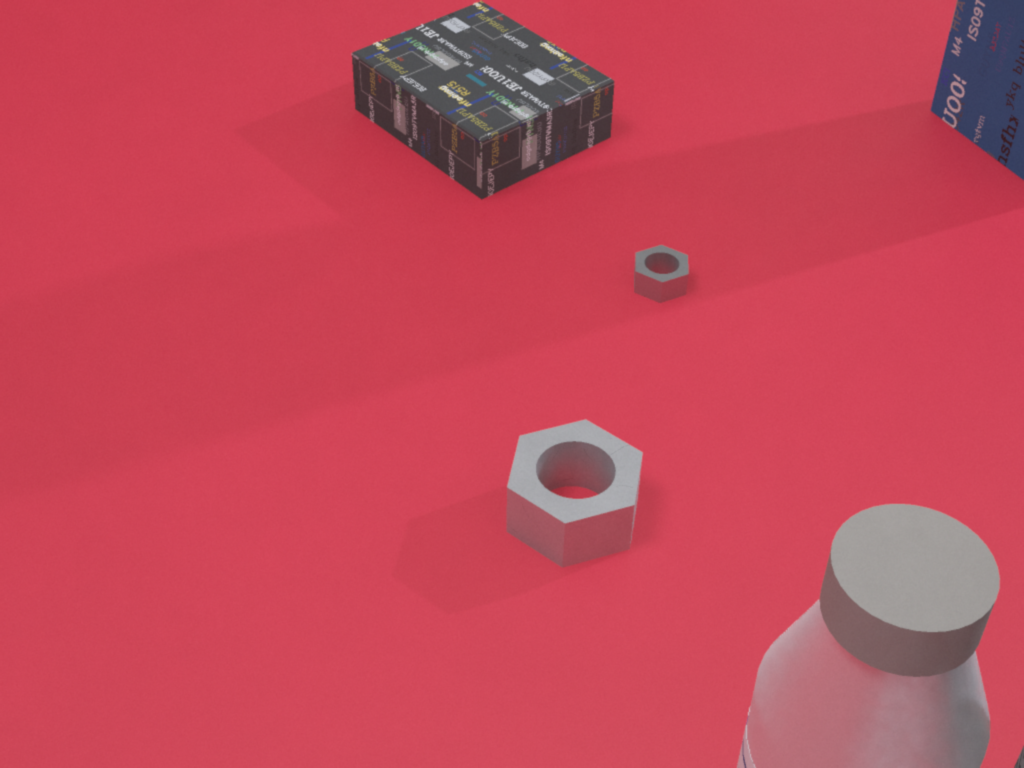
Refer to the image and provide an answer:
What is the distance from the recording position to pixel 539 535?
44.3cm

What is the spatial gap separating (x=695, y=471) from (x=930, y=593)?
0.215 metres

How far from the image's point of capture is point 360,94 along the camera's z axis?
24.36 inches

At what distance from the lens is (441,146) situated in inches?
23.11

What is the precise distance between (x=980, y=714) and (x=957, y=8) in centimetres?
39.6

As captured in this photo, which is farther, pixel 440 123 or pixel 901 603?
pixel 440 123

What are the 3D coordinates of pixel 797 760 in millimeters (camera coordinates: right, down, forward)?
(55, 72, 282)

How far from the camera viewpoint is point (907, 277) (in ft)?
1.806

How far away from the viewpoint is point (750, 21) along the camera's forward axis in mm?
690

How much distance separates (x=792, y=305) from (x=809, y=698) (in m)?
0.278

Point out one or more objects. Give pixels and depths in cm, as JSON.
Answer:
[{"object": "box", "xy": [482, 97], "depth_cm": 58.4}]

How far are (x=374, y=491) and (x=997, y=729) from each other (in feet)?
0.648

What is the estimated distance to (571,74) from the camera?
1.962 feet

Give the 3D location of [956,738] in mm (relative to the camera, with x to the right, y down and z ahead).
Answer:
(83, 66, 275)

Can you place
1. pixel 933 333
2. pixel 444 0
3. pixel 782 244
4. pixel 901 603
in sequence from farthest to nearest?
pixel 444 0 > pixel 782 244 > pixel 933 333 > pixel 901 603

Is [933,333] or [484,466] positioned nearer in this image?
[484,466]

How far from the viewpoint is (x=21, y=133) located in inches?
24.10

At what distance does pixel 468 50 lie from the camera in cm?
61.1
